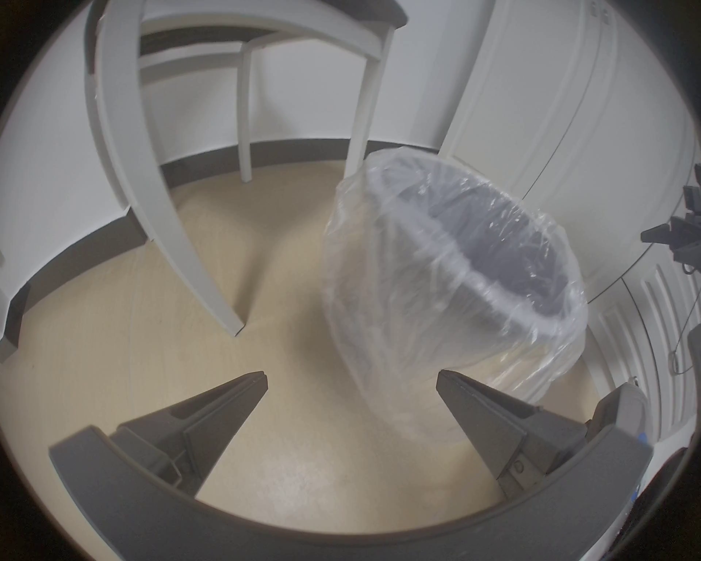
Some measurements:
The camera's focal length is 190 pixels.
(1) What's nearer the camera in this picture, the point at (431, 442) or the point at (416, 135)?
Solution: The point at (431, 442) is the nearer one.
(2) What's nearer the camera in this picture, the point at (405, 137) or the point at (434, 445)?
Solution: The point at (434, 445) is the nearer one.
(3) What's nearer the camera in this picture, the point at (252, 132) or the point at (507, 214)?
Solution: The point at (507, 214) is the nearer one.
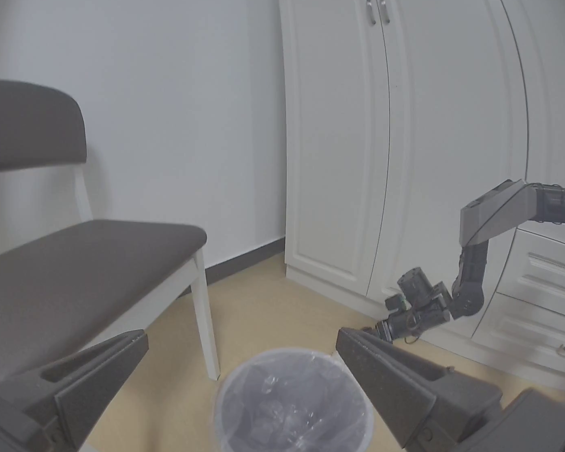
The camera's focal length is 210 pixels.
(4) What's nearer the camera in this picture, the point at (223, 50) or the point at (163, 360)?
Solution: The point at (163, 360) is the nearer one.
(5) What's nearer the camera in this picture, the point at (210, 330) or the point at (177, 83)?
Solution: The point at (210, 330) is the nearer one.
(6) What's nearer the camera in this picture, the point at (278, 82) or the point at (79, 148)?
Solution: The point at (79, 148) is the nearer one.
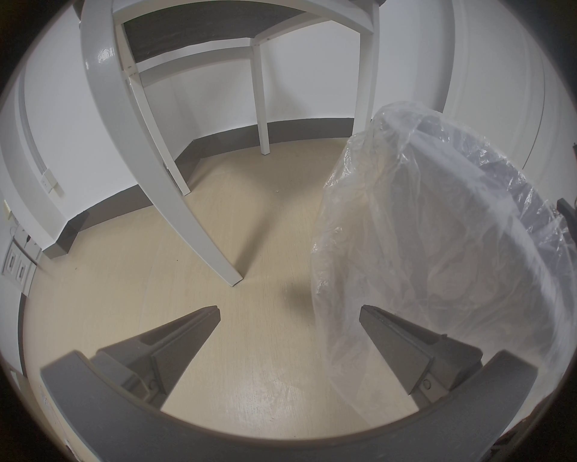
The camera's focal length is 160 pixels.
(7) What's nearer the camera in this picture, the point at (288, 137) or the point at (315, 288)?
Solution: The point at (315, 288) is the nearer one.
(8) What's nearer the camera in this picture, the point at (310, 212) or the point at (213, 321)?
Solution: The point at (213, 321) is the nearer one.
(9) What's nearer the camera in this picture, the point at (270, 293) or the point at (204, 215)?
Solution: The point at (270, 293) is the nearer one.
